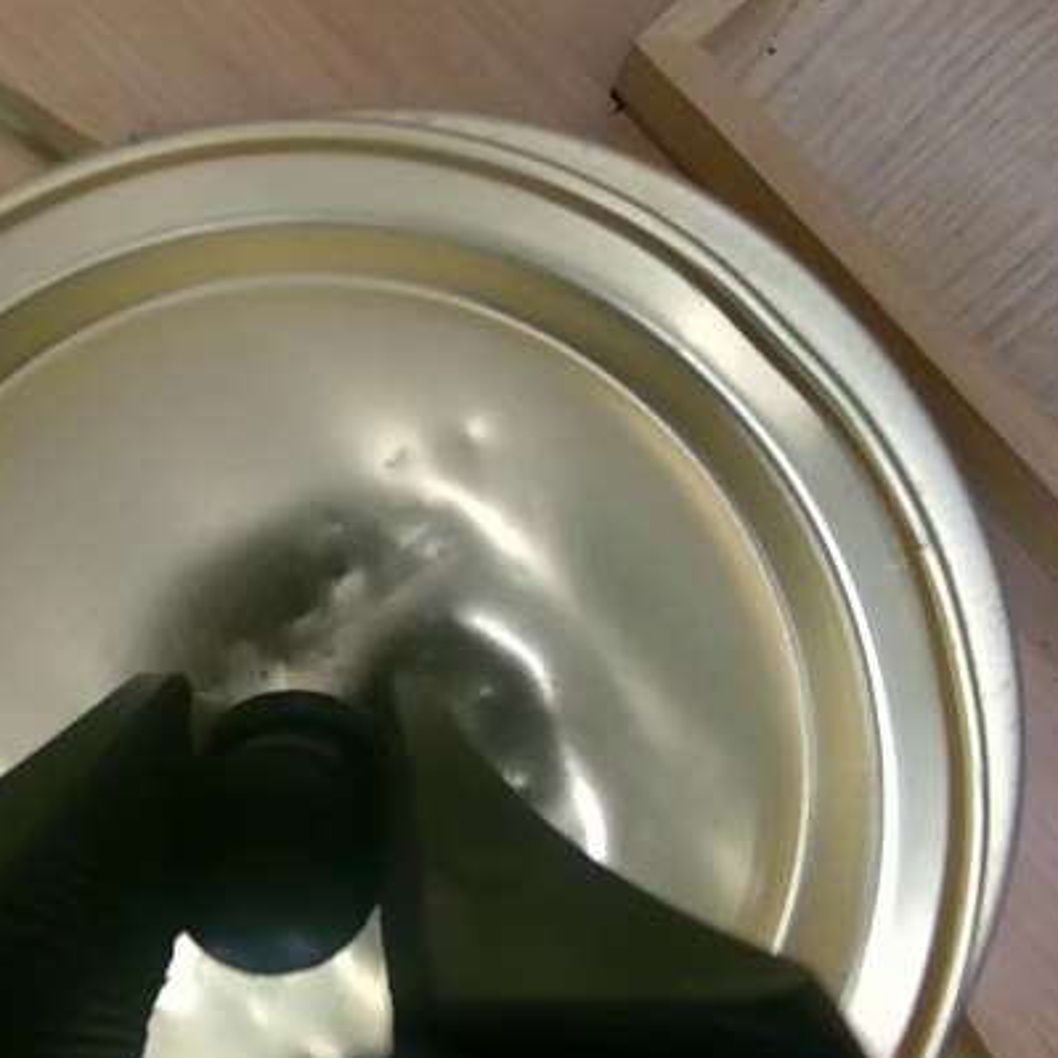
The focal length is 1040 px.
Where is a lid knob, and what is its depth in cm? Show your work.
Location: (287, 847)
Endpoints: (279, 693), (279, 974)
Size in the image = 974 - 693 = 281 px
True size ≈ 3.0 cm
Distance from the camera = focal length * true size / size in the image = 1040 * 3.0 / 281 = 11.1 cm
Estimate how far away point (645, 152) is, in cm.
20.4
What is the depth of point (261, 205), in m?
0.134
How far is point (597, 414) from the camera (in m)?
0.134
